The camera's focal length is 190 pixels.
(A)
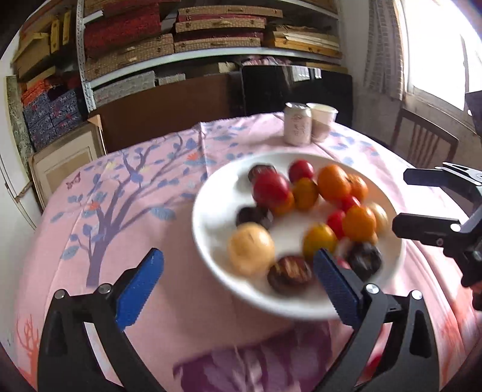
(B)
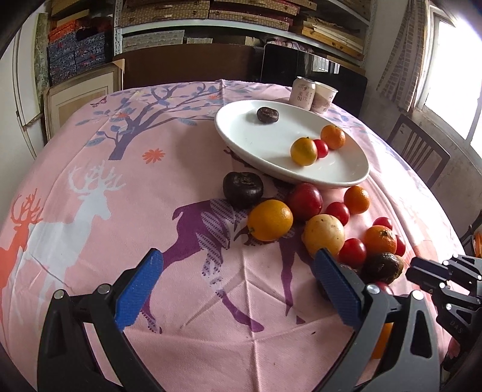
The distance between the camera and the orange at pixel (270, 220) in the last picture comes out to 152 mm.
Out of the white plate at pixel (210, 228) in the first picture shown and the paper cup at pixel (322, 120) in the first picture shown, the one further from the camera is the paper cup.
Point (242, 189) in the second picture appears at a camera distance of 182 mm.
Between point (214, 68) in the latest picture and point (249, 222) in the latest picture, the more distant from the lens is point (214, 68) in the latest picture.
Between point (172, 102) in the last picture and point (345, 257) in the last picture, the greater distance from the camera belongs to point (172, 102) in the last picture.
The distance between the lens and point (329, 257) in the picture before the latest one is 92 mm.
